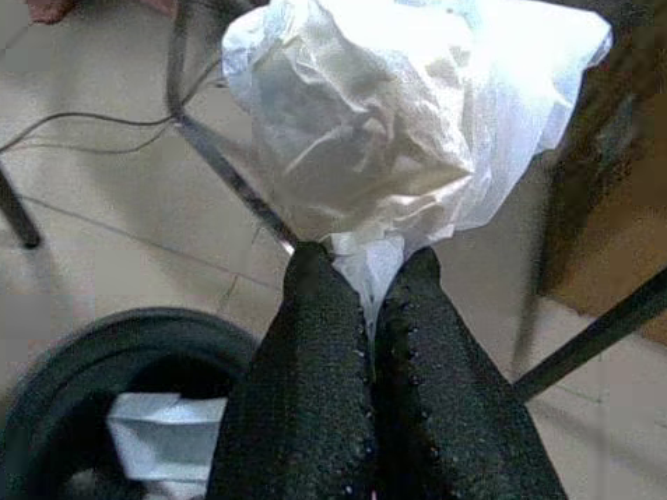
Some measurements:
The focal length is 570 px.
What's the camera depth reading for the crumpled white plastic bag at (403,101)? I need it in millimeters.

82

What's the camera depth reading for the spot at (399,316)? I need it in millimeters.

75

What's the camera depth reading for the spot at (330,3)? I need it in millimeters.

83

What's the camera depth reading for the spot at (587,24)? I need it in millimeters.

104

